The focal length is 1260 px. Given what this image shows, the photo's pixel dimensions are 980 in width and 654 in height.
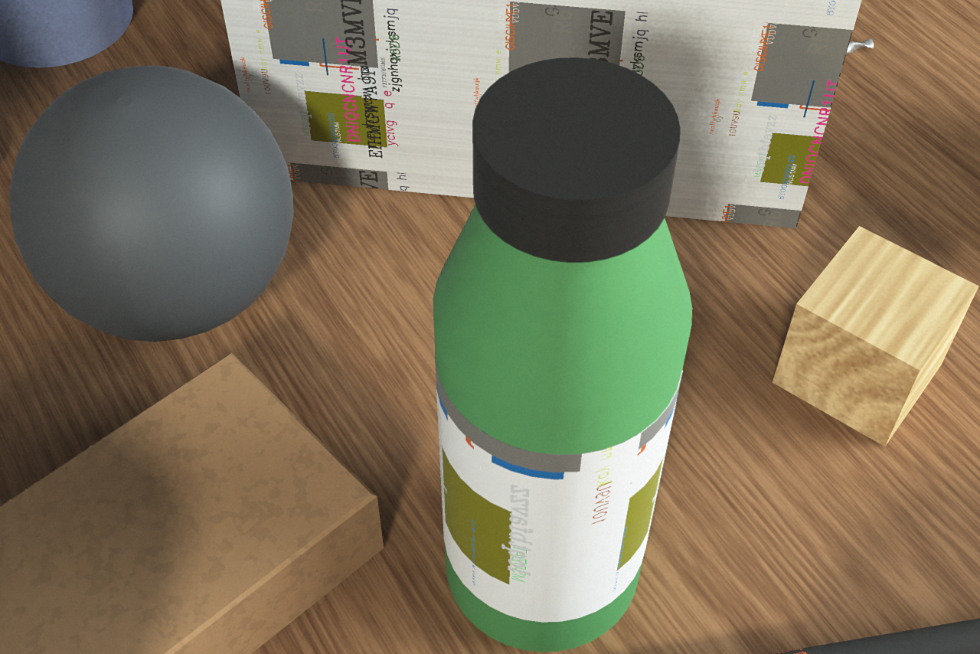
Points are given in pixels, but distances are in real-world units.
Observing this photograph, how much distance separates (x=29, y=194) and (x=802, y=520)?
0.19m

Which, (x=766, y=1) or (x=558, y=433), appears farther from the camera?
(x=766, y=1)

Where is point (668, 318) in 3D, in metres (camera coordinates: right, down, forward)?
(0.028, -0.001, 0.200)

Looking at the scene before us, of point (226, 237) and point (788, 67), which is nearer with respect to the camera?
point (226, 237)

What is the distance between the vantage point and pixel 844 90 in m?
0.39

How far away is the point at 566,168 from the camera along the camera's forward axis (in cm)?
17.6

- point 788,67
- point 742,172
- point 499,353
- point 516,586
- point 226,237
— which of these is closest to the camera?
point 499,353

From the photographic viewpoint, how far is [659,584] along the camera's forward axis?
0.28 m

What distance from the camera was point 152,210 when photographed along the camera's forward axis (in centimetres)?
27.6

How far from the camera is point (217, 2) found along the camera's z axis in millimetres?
410

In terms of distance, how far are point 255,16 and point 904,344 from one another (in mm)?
175

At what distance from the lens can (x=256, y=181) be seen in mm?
290

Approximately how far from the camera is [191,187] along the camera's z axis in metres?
0.28

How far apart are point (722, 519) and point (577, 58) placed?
139 mm

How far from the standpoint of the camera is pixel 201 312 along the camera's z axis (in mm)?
293

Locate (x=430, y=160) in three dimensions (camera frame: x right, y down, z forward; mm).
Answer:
(-16, -46, 346)

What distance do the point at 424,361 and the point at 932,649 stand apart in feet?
0.45
